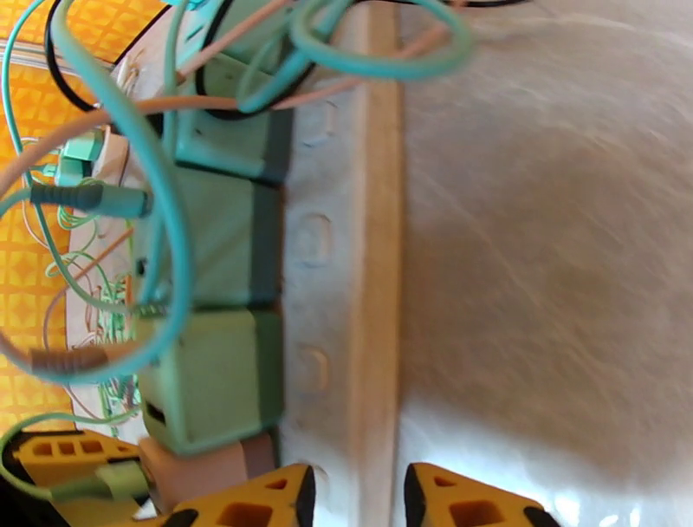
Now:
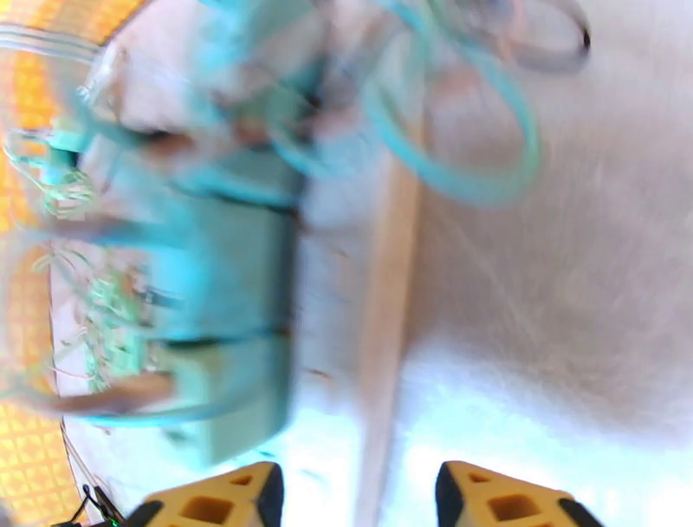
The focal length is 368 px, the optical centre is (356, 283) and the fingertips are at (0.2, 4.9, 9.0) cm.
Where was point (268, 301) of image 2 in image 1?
[252, 269]
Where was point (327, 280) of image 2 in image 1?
[311, 248]
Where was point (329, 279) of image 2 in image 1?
[313, 246]
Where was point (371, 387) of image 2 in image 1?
[366, 358]
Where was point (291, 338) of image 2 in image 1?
[281, 315]
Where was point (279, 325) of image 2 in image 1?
[267, 301]
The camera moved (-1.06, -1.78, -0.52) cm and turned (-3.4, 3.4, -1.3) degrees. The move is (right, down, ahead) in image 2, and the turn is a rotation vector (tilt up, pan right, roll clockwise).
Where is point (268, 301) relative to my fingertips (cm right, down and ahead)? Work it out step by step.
Same point in image 1: (252, 269)
Lens distortion: small
With the camera's turn undone = (252, 269) rotated by (3.4, -3.4, 1.3) degrees = (228, 244)
Disparity in y = 244 - 301 = -57 px
Pixels from centre = 244 - 283 = -39 px
Depth = (focal length × move down - pixels from centre × move ahead) / disparity = (368 × (-1.78) - (-39) × (-0.52)) / (-57) = (-655.04 - 20.28) / (-57) = -675.32 / (-57) = 11.8 cm
Right of the camera = (x - centre x) × depth / focal length = (268 - 356) × 11.8 / 368 = -2.8 cm
Down from the camera = (y - centre y) × depth / focal length = (301 - 283) × 11.8 / 368 = 0.6 cm
Offset = (right, down, depth) - fingertips = (-2.8, 0.6, 11.8) - (0.2, 4.9, 9.0) = (-3.0, -4.3, 2.8) cm
Between the fingers? no
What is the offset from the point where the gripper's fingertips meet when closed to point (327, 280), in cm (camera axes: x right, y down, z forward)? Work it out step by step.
Same point in image 1: (311, 248)
Lens distortion: small
With the camera's turn undone = (311, 248) rotated by (3.4, -3.4, 1.3) degrees = (289, 224)
Disparity in y = 224 - 280 = -56 px
Pixels from centre = 224 - 283 = -59 px
Depth = (focal length × move down - pixels from centre × move ahead) / disparity = (368 × (-1.78) - (-59) × (-0.52)) / (-56) = (-655.04 - 30.68) / (-56) = -685.72 / (-56) = 12.2 cm
Right of the camera = (x - centre x) × depth / focal length = (327 - 356) × 12.2 / 368 = -1.0 cm
Down from the camera = (y - centre y) × depth / focal length = (280 - 283) × 12.2 / 368 = -0.1 cm
Offset = (right, down, depth) - fingertips = (-1.0, -0.1, 12.2) - (0.2, 4.9, 9.0) = (-1.2, -5.0, 3.2) cm
Between the fingers? no
